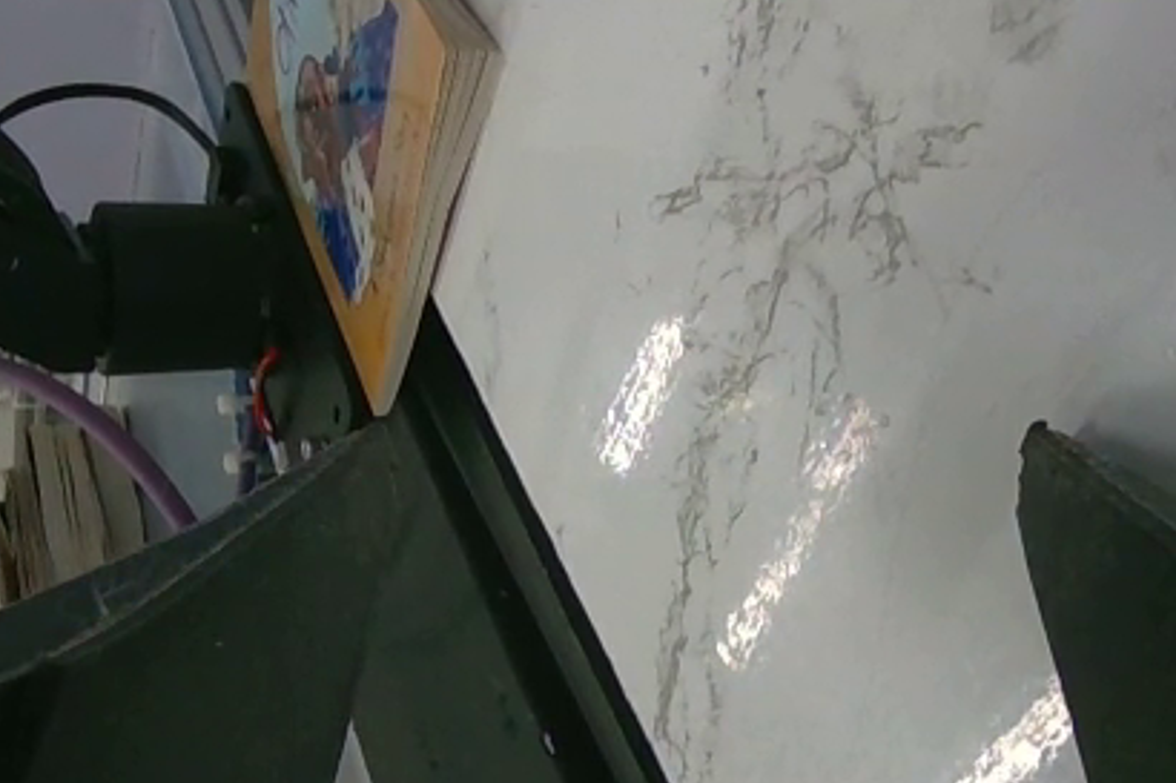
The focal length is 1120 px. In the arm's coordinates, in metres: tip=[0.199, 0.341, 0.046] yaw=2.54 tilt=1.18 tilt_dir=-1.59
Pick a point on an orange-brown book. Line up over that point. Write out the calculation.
Orange-brown book: at (368, 50)
Spot straight below the gripper: (912, 439)
Gap right in the picture ≈ -0.209 m
Gap up in the picture ≈ 0.100 m
Picture right, in the arm's axes = (cos(yaw), sin(yaw)) = (cos(2.54), sin(2.54)) = (-0.824, 0.566)
Picture up, in the arm's axes = (-sin(yaw), cos(yaw)) = (-0.566, -0.824)
Move = gap right × picture right + gap up × picture up = -0.209 × (-0.824, 0.566) + 0.100 × (-0.566, -0.824) = (0.116, -0.201) m
Target = tip + move = (0.199, 0.341) + (0.116, -0.201) = (0.315, 0.140) m
Distance to move = √(0.116² + (-0.201)²) = 0.232 m
Lined up already (within 0.02 m)? 0.232 ≥ 0.02, so no
